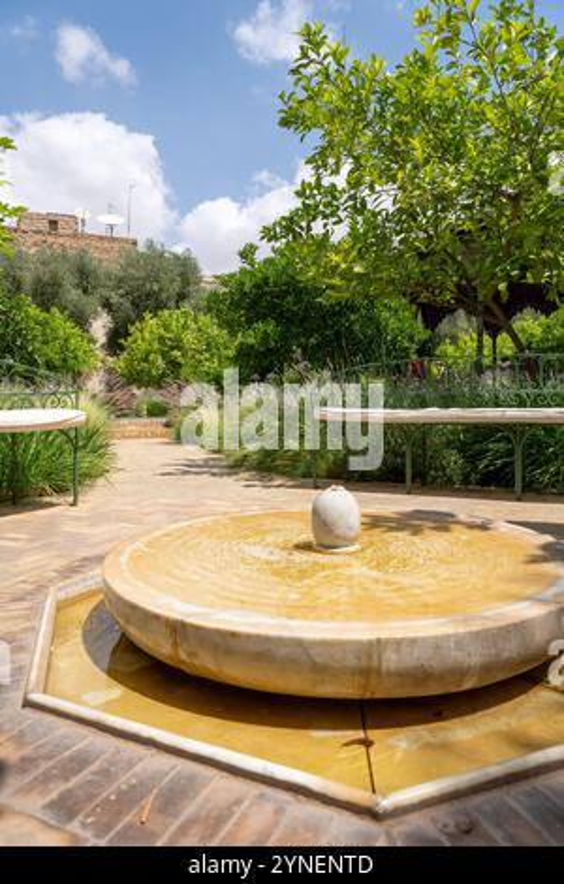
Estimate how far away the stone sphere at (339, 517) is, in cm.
324.6
